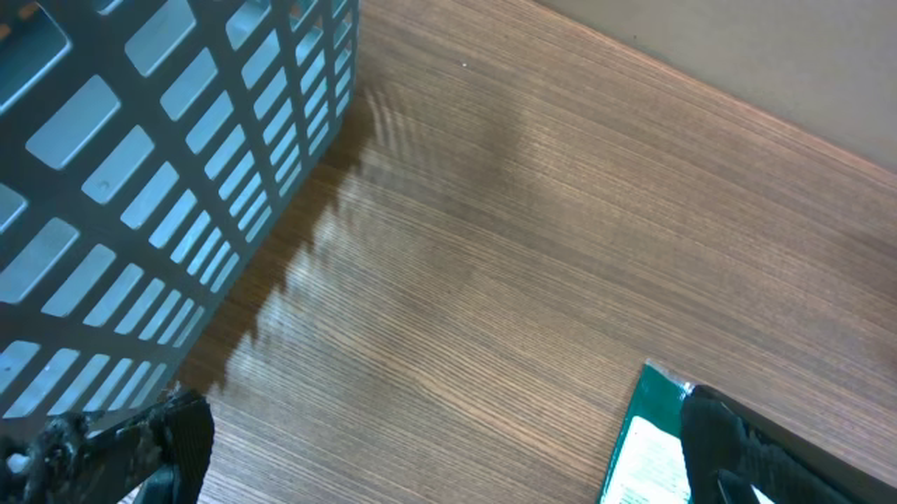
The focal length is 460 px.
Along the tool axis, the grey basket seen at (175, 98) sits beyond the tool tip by 9 cm.
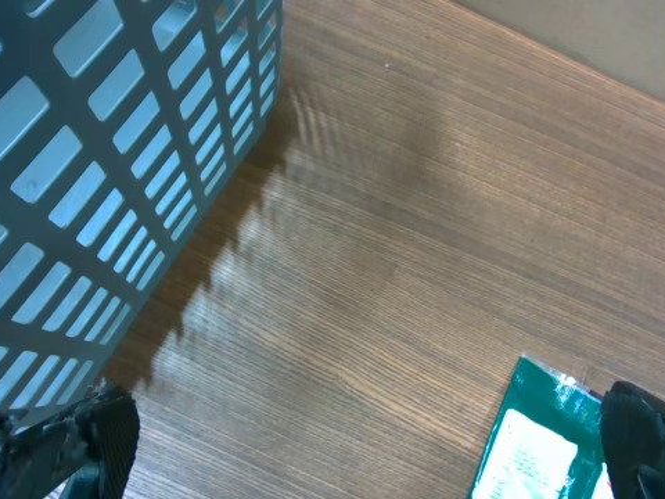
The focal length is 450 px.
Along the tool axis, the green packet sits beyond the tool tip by 14 cm.
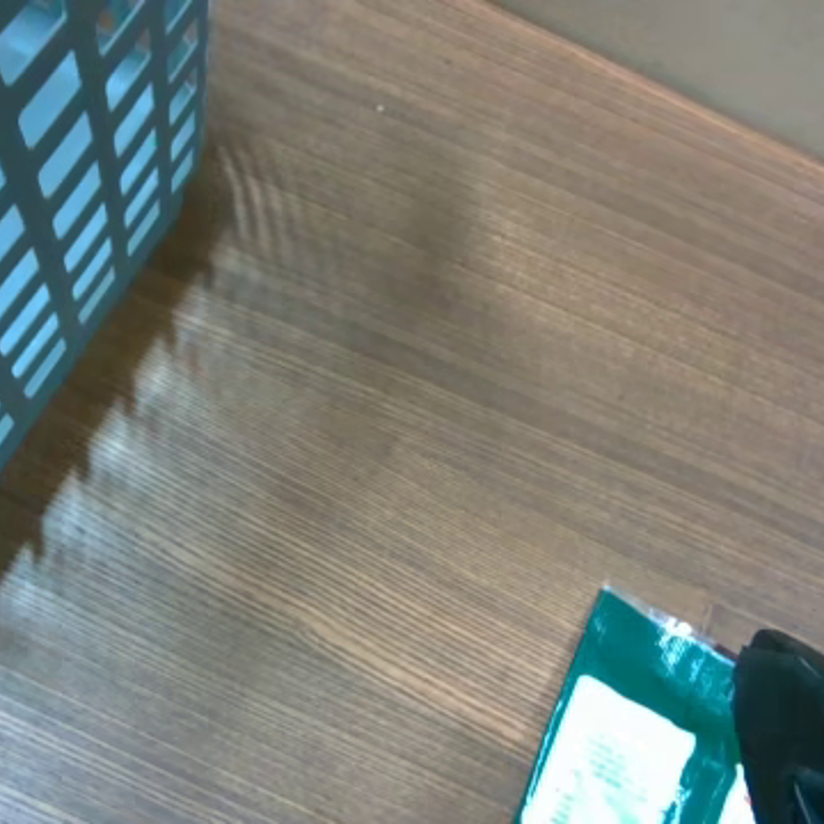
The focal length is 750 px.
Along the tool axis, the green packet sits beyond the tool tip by 14 cm.
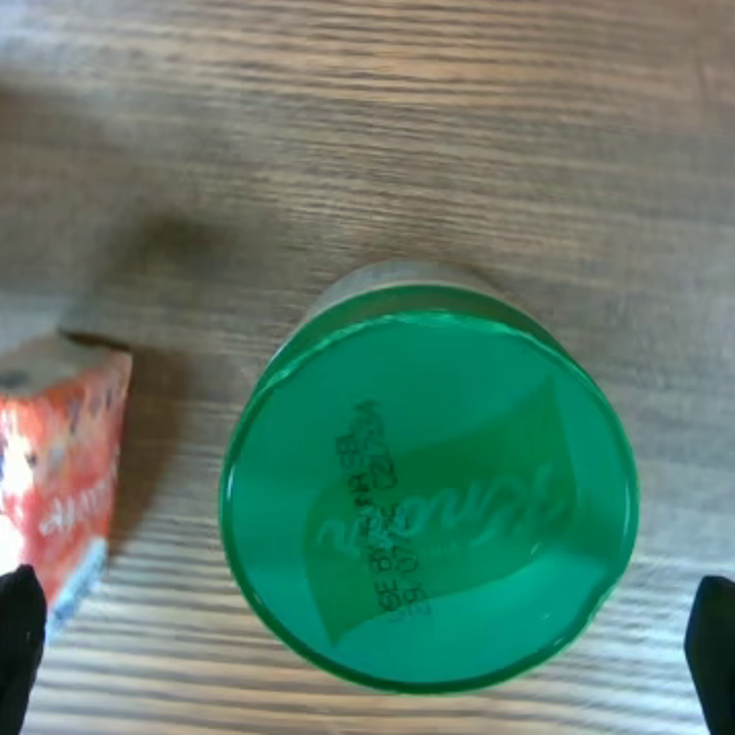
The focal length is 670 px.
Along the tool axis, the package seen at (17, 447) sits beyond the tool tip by 4 cm.
